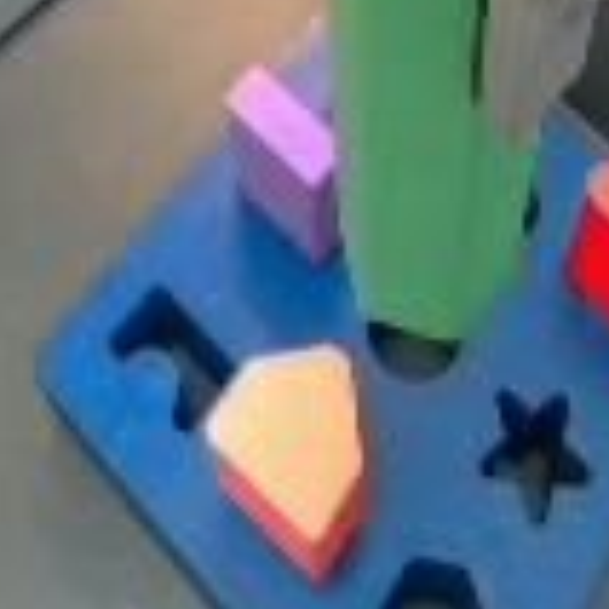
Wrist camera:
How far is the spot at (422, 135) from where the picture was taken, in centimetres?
It's about 14.6 centimetres away.
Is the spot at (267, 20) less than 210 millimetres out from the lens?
no
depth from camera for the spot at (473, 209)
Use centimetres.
It's 15.6 centimetres away.
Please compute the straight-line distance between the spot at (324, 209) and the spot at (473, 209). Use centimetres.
Just about 23.2 centimetres.
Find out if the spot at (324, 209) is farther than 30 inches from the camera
no
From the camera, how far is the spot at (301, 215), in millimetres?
Looks like 393 millimetres.
